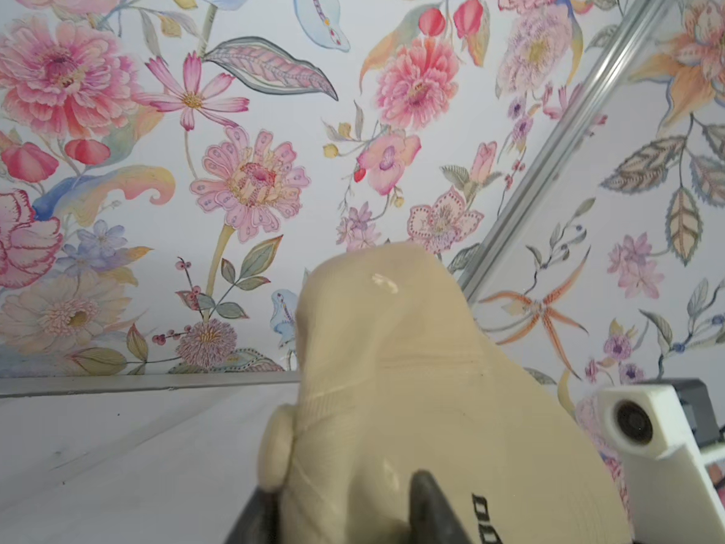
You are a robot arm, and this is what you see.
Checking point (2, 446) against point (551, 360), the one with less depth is point (2, 446).
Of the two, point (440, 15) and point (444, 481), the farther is point (440, 15).
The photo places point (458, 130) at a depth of 64.0 centimetres.
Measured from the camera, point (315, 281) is 13.8 centimetres away.
